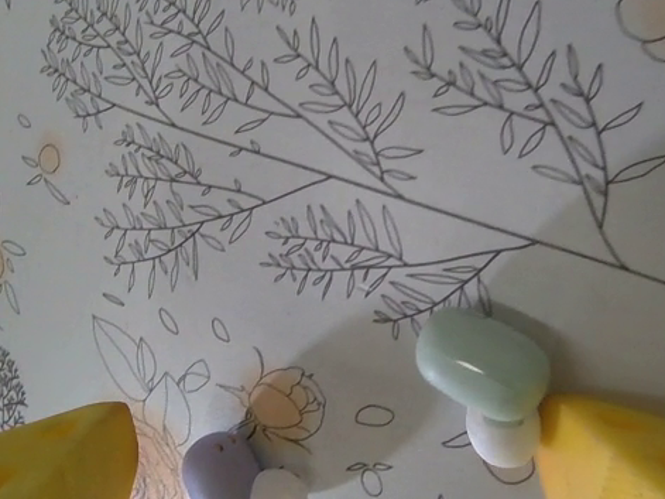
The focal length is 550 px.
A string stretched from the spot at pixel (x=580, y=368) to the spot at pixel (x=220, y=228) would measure 3.0 inches.
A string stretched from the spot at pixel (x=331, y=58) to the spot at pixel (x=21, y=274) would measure 4.4 inches.
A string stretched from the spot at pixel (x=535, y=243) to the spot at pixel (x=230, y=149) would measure 2.6 inches.
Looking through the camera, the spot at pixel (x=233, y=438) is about 4.8 inches away.
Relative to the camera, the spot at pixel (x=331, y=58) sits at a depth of 4.2 inches.
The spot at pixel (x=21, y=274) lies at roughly 6.2 inches from the camera.
